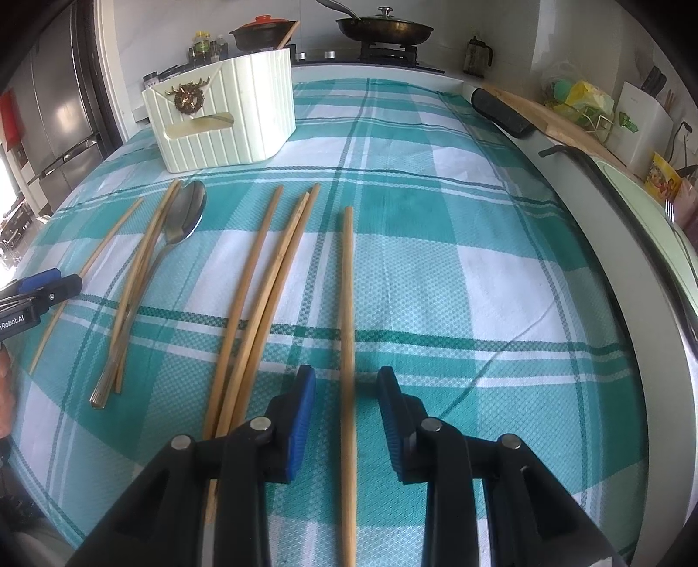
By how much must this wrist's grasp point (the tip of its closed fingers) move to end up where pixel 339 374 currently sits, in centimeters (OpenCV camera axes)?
(-0.4, -0.1, 0.1)

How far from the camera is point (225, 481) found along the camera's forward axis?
0.05 metres

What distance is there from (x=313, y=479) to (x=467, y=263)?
16.0 centimetres

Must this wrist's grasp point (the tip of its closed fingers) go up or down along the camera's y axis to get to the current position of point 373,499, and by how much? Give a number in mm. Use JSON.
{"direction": "down", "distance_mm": 50}

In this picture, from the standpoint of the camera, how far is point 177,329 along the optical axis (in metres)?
0.14

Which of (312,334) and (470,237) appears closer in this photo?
(312,334)

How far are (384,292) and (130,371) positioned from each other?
0.547 ft

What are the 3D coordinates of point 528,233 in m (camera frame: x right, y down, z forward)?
(0.163, -0.061, 0.191)

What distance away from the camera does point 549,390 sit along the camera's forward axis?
0.12m

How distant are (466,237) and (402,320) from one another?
93 millimetres

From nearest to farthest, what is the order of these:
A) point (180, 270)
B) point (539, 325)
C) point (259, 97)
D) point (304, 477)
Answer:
point (304, 477) < point (539, 325) < point (180, 270) < point (259, 97)

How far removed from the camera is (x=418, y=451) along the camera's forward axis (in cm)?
7.1

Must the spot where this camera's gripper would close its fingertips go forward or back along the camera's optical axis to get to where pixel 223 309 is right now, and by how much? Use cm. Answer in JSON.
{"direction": "forward", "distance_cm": 2.1}

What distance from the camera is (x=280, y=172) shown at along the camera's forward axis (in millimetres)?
237

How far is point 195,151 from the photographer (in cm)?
23.5

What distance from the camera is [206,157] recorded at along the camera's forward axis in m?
0.24

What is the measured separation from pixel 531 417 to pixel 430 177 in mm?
221

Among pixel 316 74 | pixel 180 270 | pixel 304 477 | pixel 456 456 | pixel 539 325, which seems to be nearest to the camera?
pixel 456 456

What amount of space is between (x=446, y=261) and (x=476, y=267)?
22 millimetres

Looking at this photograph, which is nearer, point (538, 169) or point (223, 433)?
point (223, 433)

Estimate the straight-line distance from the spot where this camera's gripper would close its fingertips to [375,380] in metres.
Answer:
0.01

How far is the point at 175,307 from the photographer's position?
0.493 ft

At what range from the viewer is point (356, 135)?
0.28 metres

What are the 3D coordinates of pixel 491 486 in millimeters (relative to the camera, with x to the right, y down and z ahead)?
(44, 55, 57)

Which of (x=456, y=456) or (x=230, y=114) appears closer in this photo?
(x=456, y=456)

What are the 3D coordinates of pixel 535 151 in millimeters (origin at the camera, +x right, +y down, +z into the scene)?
(250, -196, 243)

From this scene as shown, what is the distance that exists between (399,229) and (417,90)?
0.57 metres
